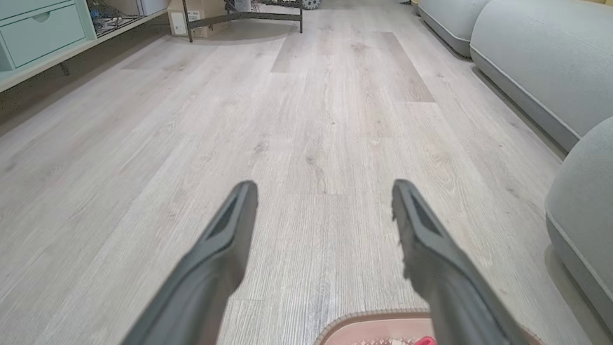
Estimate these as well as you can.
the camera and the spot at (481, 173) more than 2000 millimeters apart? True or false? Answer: False
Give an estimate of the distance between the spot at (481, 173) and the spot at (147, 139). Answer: 106.5 centimeters
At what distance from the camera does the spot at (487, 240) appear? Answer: 75.9 centimeters
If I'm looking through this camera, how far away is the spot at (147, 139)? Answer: 116.7 centimeters
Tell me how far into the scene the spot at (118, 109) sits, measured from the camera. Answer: 136.4 centimeters
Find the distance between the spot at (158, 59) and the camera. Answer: 185.6 centimeters
